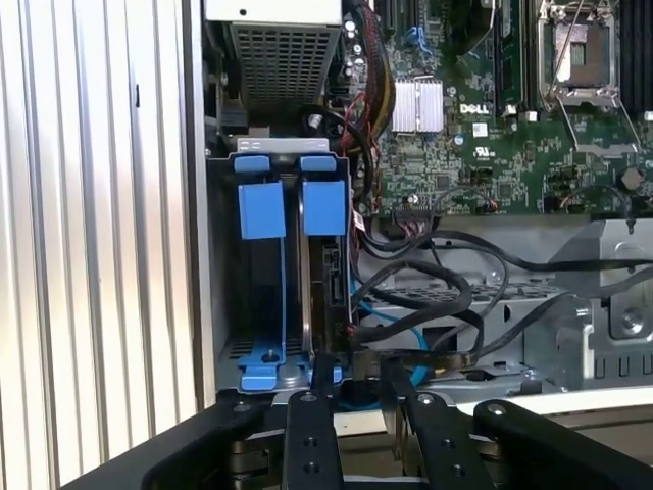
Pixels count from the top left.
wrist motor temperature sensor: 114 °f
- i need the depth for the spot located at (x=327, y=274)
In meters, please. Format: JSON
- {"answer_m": 0.204}
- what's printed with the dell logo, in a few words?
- the circuit board
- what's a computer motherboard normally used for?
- it connects a computer's parts so they can work together.
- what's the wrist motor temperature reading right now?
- 114 °f
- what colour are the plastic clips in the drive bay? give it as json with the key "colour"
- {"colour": "blue"}
